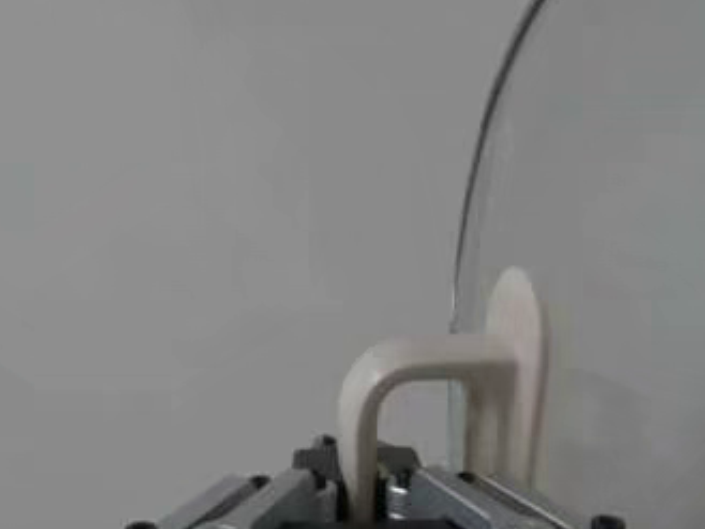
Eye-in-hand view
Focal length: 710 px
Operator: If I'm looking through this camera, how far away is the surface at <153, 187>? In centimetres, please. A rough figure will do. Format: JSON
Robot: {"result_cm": 60}
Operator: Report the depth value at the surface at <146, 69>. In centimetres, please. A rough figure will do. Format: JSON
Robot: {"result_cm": 59}
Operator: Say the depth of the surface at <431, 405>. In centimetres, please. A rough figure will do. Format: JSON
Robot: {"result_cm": 63}
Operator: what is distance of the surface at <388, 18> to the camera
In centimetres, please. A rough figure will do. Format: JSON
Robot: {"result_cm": 57}
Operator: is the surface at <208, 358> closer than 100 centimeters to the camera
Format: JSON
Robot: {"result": true}
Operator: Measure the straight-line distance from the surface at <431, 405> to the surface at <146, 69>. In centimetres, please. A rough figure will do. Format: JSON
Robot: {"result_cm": 38}
